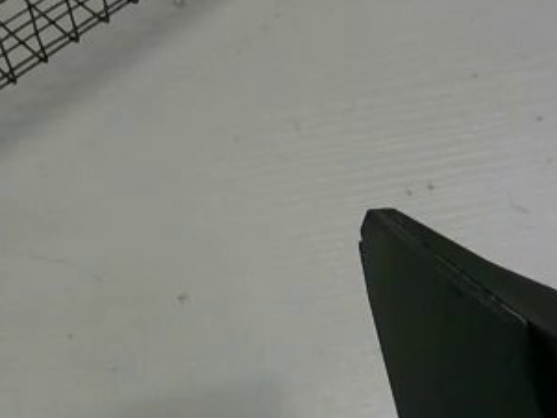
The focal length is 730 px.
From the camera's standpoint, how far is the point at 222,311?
0.762ft

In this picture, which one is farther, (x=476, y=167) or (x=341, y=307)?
(x=476, y=167)

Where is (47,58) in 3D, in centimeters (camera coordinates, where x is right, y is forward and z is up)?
(-9.1, 27.2, 5.9)

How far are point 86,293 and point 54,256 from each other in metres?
0.018

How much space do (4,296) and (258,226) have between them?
87 mm

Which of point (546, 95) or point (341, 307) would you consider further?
point (546, 95)

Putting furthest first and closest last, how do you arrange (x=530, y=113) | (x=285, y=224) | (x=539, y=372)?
(x=530, y=113) → (x=285, y=224) → (x=539, y=372)

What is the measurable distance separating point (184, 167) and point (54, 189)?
4.7 cm

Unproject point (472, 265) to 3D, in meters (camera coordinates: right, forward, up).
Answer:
(0.028, 0.114, -0.008)

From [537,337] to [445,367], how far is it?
2.7 cm

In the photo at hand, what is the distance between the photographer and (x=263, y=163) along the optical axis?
260 millimetres

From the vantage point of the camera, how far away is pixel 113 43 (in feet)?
0.930

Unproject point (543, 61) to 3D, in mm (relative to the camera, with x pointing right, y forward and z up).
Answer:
(100, 290, 57)

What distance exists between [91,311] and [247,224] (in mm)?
59

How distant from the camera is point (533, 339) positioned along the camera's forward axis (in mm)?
87

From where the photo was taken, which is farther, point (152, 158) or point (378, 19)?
point (378, 19)

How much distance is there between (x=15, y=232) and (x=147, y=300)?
0.174 feet

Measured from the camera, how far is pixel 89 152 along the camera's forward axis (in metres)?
0.258

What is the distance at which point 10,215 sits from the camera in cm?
24.4

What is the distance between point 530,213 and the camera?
257mm

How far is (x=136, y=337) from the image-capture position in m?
0.226

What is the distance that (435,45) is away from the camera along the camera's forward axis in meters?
0.292

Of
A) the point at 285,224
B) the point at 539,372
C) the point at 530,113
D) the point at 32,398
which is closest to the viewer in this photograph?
the point at 539,372
